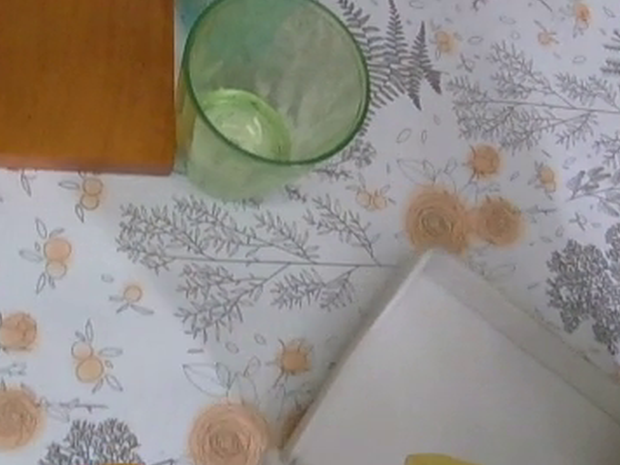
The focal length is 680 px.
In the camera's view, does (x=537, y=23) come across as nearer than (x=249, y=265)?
No

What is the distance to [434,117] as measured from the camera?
1.390ft

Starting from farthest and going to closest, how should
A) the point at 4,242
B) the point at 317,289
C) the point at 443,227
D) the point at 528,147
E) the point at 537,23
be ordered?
the point at 537,23 → the point at 528,147 → the point at 443,227 → the point at 317,289 → the point at 4,242

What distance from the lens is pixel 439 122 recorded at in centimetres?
42.5

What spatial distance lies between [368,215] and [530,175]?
11.8 centimetres

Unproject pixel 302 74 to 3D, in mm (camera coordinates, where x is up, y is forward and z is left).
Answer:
(78, 338, 4)

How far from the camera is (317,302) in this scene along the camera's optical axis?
1.210ft

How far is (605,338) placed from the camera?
42.7 cm

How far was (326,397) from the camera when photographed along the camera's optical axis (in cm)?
35.0

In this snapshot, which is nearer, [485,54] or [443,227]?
[443,227]

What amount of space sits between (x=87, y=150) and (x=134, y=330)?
9.2 cm

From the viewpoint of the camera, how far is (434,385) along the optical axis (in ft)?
1.24

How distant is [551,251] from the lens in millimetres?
429

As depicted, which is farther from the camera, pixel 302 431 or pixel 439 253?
pixel 439 253

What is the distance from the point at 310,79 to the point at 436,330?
0.515 ft

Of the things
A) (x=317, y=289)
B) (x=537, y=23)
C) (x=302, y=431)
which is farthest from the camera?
(x=537, y=23)

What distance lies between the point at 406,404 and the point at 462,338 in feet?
0.17

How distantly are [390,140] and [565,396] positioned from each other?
0.594 feet

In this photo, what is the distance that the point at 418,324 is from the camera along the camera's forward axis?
1.261ft

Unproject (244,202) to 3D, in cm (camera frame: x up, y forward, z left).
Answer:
(1.6, 36.8, 3.6)

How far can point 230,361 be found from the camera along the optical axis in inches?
13.57

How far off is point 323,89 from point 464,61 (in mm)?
151

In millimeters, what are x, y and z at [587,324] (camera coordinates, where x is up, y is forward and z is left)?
(-57, 425, -169)
